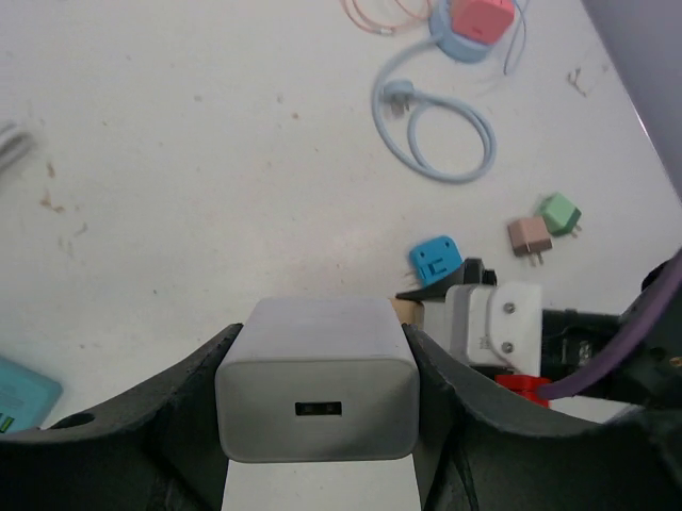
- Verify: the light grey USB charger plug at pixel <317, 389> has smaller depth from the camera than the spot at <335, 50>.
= yes
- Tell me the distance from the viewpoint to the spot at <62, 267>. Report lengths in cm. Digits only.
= 38
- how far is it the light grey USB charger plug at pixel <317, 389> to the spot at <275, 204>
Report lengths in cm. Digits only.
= 37
